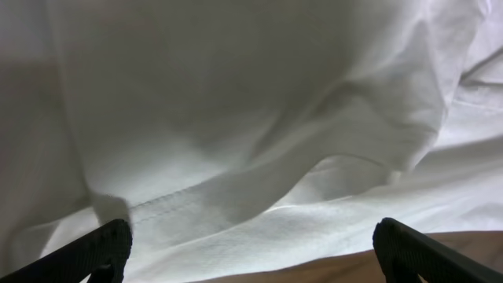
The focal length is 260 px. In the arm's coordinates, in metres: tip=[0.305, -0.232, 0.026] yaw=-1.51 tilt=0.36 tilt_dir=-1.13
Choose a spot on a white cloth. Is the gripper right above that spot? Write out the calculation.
White cloth: at (229, 122)
Where the gripper would land: (237, 206)
Error right in the image ≈ -0.002 m
Error up in the image ≈ 0.037 m
Image right, in the arm's axes = (cos(yaw), sin(yaw)) = (cos(-1.51), sin(-1.51)) = (0.061, -0.998)
Image up, in the arm's axes = (-sin(yaw), cos(yaw)) = (0.998, 0.061)
Move = error right × image right + error up × image up = -0.002 × (0.061, -0.998) + 0.037 × (0.998, 0.061) = (0.037, 0.004) m
New position = tip + move = (0.305, -0.232) + (0.037, 0.004) = (0.342, -0.228) m
Length of the move = √(0.037² + 0.004²) = 0.037 m
Lined up (within 0.02 m)? 0.037 ≥ 0.02, so no
